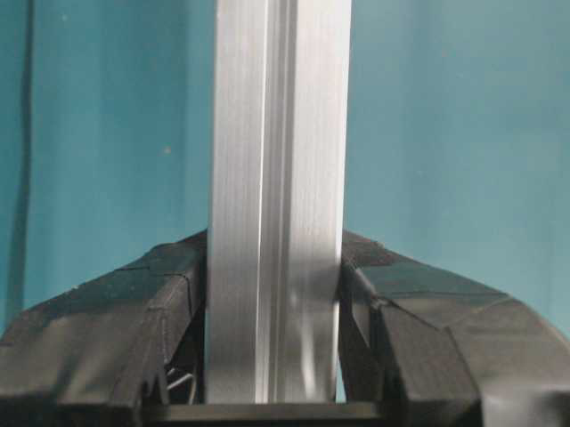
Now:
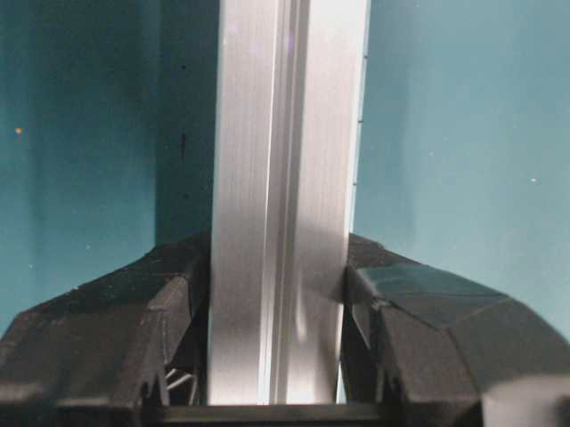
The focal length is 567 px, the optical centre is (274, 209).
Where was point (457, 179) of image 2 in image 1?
[385, 180]
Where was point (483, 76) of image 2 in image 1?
[395, 129]
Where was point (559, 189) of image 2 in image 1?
[438, 184]
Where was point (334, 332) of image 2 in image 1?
moved
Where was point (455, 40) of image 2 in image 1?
[381, 112]
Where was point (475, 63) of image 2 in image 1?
[391, 123]
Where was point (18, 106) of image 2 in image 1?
[169, 145]
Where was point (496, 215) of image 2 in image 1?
[406, 198]
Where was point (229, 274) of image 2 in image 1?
moved
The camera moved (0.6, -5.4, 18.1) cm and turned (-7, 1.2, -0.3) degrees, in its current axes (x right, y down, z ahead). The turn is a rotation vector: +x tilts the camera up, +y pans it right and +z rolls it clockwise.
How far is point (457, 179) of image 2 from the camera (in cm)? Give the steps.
Match in image 1: (385, 180)
Lens distortion: small
Corrected for the turn = (385, 180) rotated by (7, -1.2, 0.3) degrees = (374, 111)
Shift in x = 374 - 457 = -83 px
Pixels from centre = 374 - 274 = 100 px
Depth = (focal length · move right - pixels from centre · move ahead) / shift = (567 · 0.6 - 100 · 18.1) / (-83) = (340.2 - 1810) / (-83) = -1469.8 / (-83) = 17.7 cm
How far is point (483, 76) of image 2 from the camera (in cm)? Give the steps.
Match in image 1: (395, 129)
Lens distortion: small
Corrected for the turn = (395, 129) rotated by (7, -1.2, 0.3) degrees = (386, 58)
Shift in x = 386 - 483 = -97 px
Pixels from centre = 386 - 274 = 112 px
Depth = (focal length · move right - pixels from centre · move ahead) / shift = (567 · 0.6 - 112 · 18.1) / (-97) = (340.2 - 2027.2) / (-97) = -1687 / (-97) = 17.4 cm
